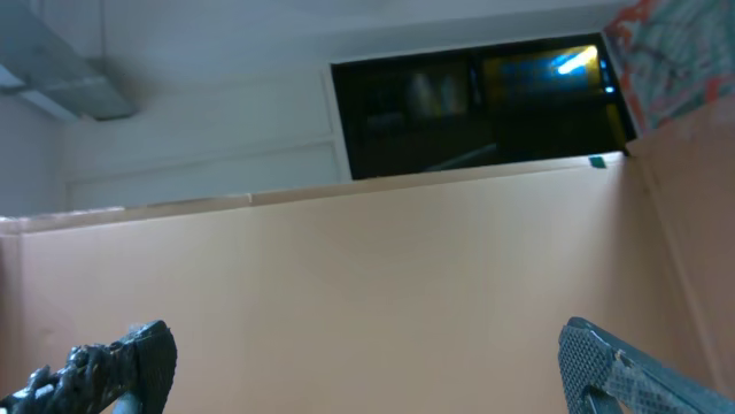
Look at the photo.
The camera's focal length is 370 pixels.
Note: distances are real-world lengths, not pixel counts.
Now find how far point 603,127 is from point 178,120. 129.5in
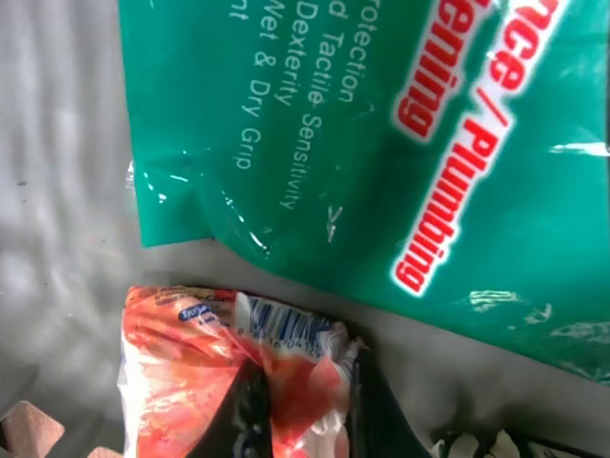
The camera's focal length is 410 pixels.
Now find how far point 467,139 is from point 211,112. 1.6in
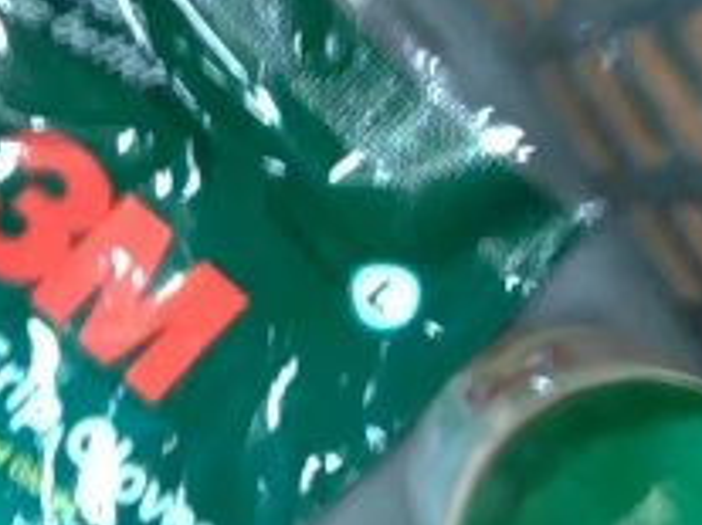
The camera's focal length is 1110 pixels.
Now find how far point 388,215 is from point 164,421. 2.5in
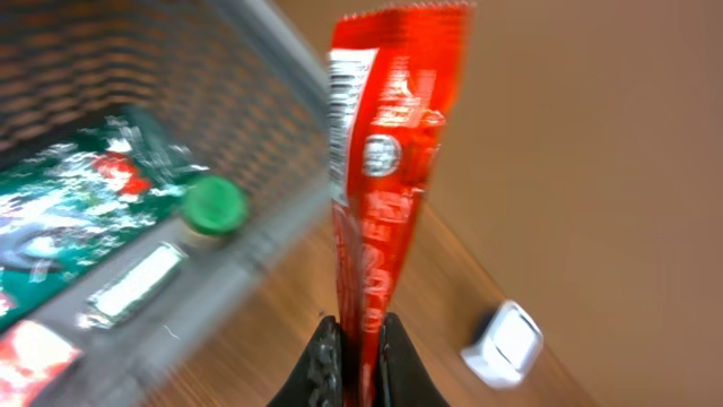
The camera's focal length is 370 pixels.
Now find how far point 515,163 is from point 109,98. 23.1in
